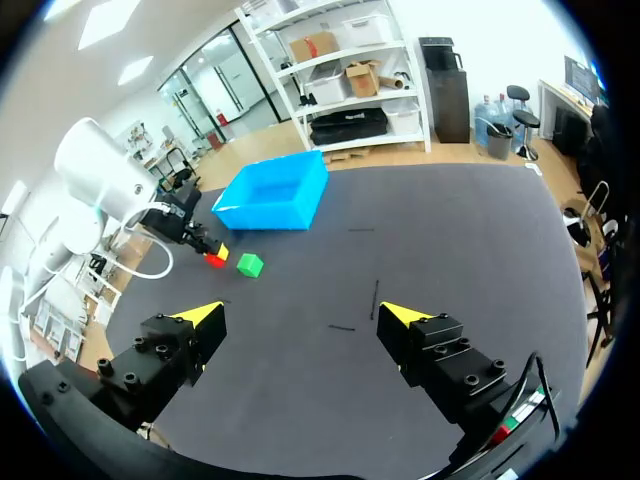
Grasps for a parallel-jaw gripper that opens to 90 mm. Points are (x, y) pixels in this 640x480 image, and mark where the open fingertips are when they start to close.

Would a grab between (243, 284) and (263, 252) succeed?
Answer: Yes

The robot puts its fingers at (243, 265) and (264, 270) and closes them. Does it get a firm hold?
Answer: Yes

